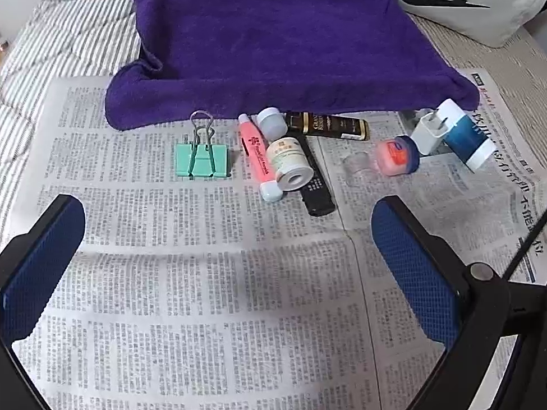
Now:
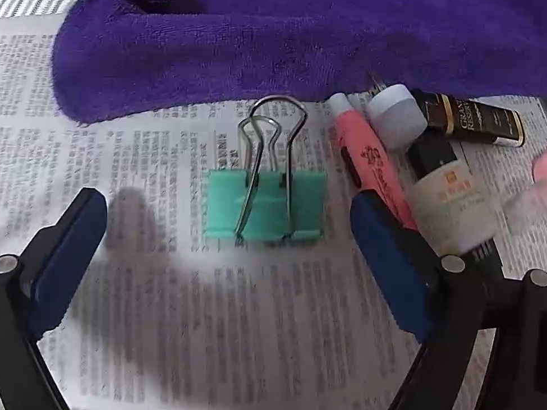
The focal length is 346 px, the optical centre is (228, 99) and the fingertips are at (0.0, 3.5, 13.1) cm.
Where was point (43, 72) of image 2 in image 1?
[97, 107]
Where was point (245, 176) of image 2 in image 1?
[191, 147]
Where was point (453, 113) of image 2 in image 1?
[309, 121]
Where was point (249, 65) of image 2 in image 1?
[198, 102]
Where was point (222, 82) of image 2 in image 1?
[186, 110]
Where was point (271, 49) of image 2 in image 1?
[207, 94]
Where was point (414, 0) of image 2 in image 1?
[309, 60]
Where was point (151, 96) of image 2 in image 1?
[153, 118]
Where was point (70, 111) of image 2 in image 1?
[114, 125]
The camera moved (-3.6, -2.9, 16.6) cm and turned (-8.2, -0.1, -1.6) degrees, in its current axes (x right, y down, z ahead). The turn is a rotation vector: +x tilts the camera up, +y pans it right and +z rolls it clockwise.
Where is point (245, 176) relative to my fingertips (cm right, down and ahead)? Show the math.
Same point in image 1: (191, 147)
Lens distortion: small
Corrected for the turn = (191, 147) rotated by (8.2, 0.1, 1.6) degrees = (191, 96)
Shift in y = 96 - 176 = -80 px
Pixels from centre = 96 - 99 = -3 px
Depth = (focal length * move down - pixels from centre * move ahead) / shift = (346 * (-2.9) - (-3) * 16.6) / (-80) = (-1003.4 - (-49.8)) / (-80) = -953.6 / (-80) = 11.9 cm
Right of the camera = (x - centre x) * depth / focal length = (245 - 228) * 11.9 / 346 = 0.6 cm
Down from the camera = (y - centre y) * depth / focal length = (176 - 99) * 11.9 / 346 = 2.6 cm
From the fingertips = (right, down, depth) - fingertips = (0.6, 2.6, 11.9) - (0.0, 3.5, 13.1) = (0.6, -0.9, -1.2) cm
Would closing now pinch that exact spot? maybe
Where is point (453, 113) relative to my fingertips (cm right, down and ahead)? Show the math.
Same point in image 1: (309, 121)
Lens distortion: too large to triangulate
Depth by eye ≈ 14.2 cm
Right of the camera ≈ 10.9 cm
Down from the camera ≈ 0.6 cm
From the fingertips = (right, down, depth) - fingertips = (10.9, 0.6, 14.2) - (0.0, 3.5, 13.1) = (10.9, -2.9, 1.1) cm
Would closing now pinch that exact spot? no
